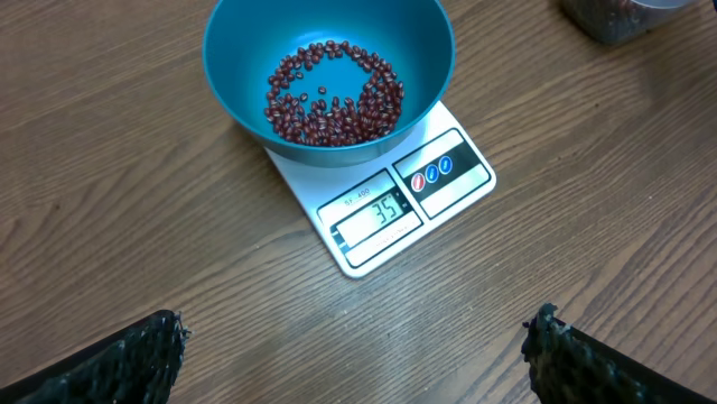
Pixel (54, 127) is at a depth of 33 centimeters.
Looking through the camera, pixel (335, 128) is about 29 centimeters away.
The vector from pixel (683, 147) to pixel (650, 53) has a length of 11 centimeters.
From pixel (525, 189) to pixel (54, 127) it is 43 centimeters.
